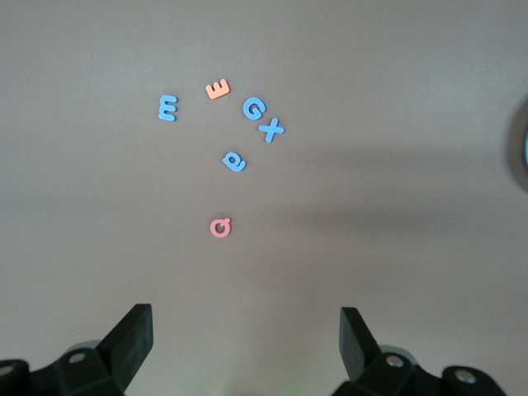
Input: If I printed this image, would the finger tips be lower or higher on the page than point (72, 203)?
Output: Lower.
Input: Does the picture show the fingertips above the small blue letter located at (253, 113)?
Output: No.
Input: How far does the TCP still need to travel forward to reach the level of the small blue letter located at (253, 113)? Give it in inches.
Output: 13.4 in.
